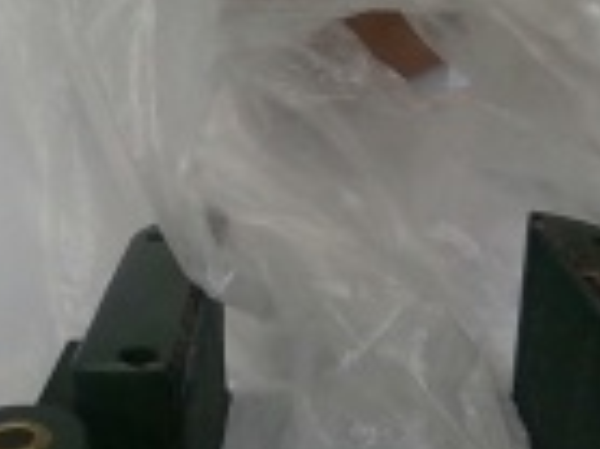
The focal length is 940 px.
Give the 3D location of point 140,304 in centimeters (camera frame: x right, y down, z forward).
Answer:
(-1.2, 0.6, 7.2)

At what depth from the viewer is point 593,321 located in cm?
7.1

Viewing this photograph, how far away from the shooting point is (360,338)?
0.329 ft

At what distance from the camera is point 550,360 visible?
7.9cm

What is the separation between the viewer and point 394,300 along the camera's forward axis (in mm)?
101

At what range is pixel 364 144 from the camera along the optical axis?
0.110 meters

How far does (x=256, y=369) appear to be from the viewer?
0.099m

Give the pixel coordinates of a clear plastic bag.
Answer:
(407, 153)

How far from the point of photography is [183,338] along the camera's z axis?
0.221ft

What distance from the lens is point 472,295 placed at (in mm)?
105
